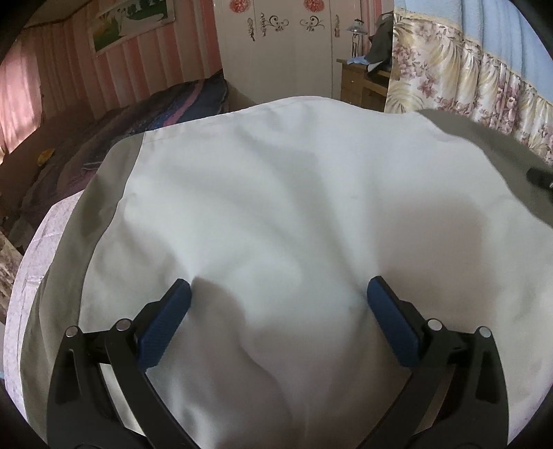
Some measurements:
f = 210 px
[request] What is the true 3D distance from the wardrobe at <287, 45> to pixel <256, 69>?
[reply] 16.8 inches.
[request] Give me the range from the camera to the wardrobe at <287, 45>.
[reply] 64.1 inches.
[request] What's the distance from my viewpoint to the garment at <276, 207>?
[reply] 5.3 inches.
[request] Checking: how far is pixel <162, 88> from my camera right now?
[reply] 83.7 inches.
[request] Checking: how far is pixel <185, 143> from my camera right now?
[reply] 7.4 inches.
